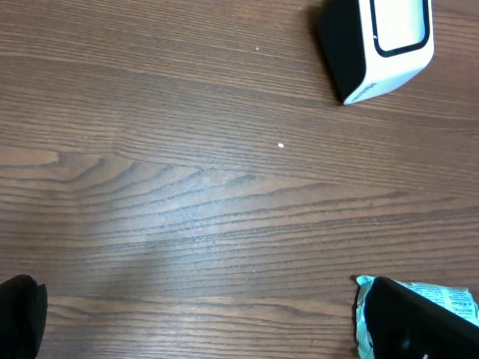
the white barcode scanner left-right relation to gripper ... Right
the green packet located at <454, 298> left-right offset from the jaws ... 26.1 cm to the right
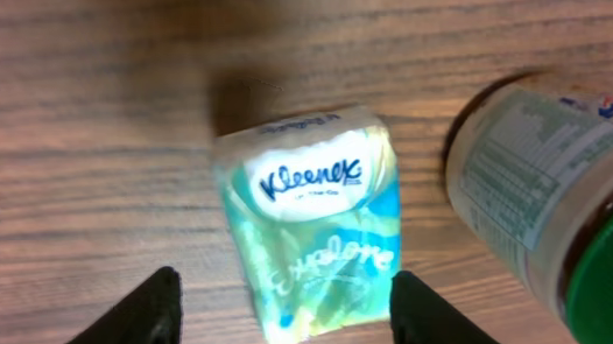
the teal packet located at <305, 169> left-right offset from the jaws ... 0.3 cm to the right
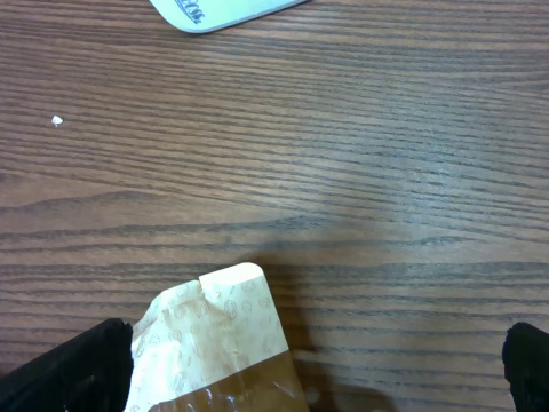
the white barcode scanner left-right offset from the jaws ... 6.8 cm to the left
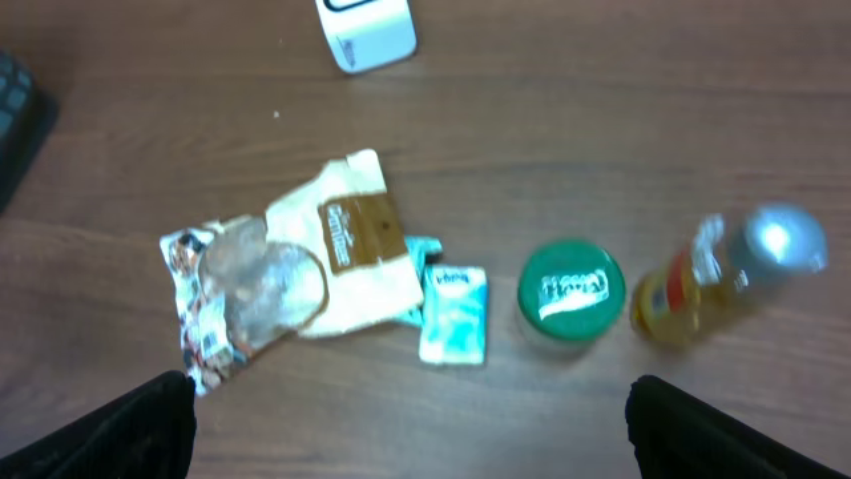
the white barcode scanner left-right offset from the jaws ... 5.7 cm to the left
